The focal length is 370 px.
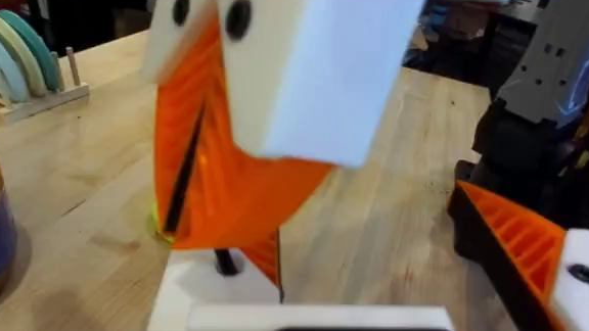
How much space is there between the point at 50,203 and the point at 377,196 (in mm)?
372

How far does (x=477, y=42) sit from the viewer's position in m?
1.896

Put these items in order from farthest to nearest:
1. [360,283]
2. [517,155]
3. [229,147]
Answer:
1. [517,155]
2. [360,283]
3. [229,147]

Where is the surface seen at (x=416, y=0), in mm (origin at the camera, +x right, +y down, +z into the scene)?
(29, -40, 92)

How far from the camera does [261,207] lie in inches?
4.27

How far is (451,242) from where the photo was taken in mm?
427

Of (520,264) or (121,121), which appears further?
(121,121)

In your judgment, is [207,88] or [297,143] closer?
[297,143]

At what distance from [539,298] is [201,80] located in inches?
4.82

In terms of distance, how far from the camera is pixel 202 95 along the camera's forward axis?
14.1cm

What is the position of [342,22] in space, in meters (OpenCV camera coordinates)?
(0.011, -0.032, 0.084)

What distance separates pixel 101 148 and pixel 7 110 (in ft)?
0.462

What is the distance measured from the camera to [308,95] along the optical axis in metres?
0.087

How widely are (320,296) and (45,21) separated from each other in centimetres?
282.1

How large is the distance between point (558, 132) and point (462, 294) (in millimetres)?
187

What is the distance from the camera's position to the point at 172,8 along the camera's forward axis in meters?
0.137

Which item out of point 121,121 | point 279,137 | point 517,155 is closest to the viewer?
point 279,137

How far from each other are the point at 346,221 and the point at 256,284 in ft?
1.025

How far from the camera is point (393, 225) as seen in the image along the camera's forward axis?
17.09 inches

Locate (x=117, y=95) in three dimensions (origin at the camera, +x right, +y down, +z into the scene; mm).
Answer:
(-283, -112, 585)

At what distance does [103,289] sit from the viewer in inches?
12.04

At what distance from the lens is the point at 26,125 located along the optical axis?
0.481 meters

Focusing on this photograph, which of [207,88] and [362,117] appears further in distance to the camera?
[207,88]
